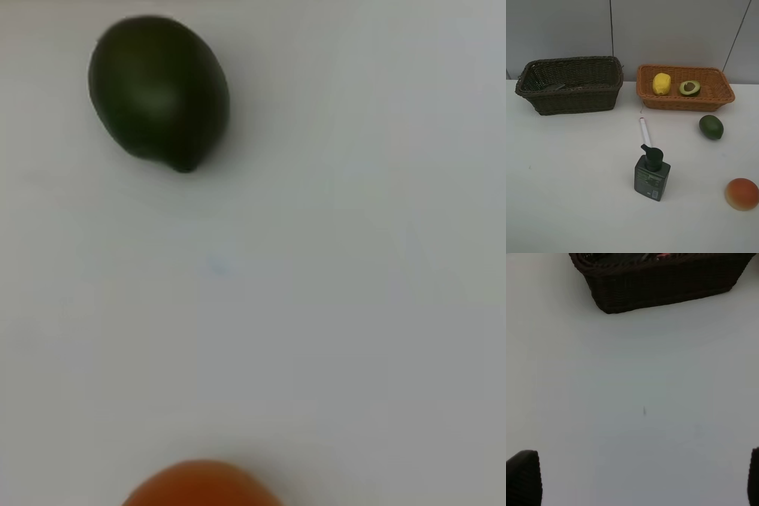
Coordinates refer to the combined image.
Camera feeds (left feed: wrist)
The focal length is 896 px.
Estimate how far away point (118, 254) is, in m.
0.413
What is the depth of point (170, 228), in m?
0.418
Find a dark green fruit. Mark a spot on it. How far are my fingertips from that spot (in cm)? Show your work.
Where the fingertips would meet: pixel (324, 422), depth: about 12.0 cm
Dark green fruit: pixel (160, 91), depth: about 38.8 cm
Ahead = object depth - fingertip depth = 38.8 - 12.0 = 26.8 cm
Right of the fingertips: about -6.0 cm
Down from the fingertips: about -7.4 cm
Total distance = sqrt(ahead^2 + right^2 + down^2) = sqrt(26.8^2 + (-6.0)^2 + (-7.4)^2) = 28.4 cm
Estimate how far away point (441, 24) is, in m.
0.466
